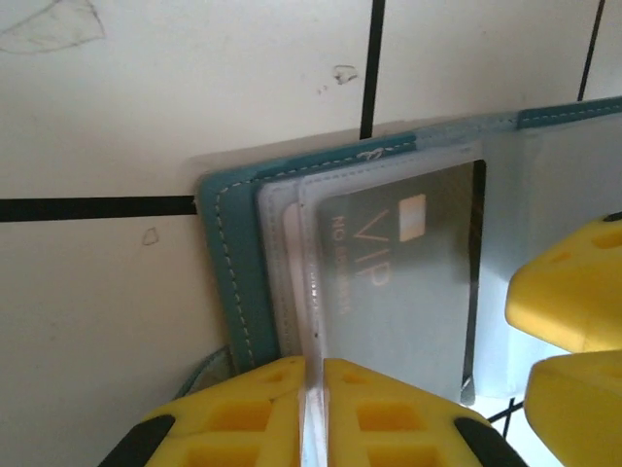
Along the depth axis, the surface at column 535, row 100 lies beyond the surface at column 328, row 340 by 1.4 inches.
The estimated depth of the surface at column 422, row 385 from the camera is 4.6 inches.
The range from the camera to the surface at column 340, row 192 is 3.3 inches.
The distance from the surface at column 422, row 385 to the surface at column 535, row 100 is 4.0 inches.
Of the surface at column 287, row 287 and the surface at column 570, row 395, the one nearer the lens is the surface at column 570, row 395.
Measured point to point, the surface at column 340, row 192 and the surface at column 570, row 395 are 2.2 inches apart.
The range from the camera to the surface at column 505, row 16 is 4.4 inches.
